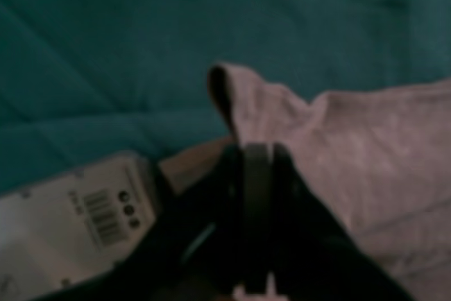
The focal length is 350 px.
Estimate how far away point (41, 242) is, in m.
0.15
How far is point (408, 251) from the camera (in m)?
0.17
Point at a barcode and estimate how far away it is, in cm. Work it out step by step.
Position in the image: (101, 210)
Edges: (94, 192), (114, 243)
Size in pixels = sqrt((114 - 94)**2 + (243 - 192)**2) = 55 px
Real size ~ 2.4 cm
Distance = focal length * real size / size in pixels = 350 * 2.4 / 55 = 15.3 cm
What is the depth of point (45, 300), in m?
0.17
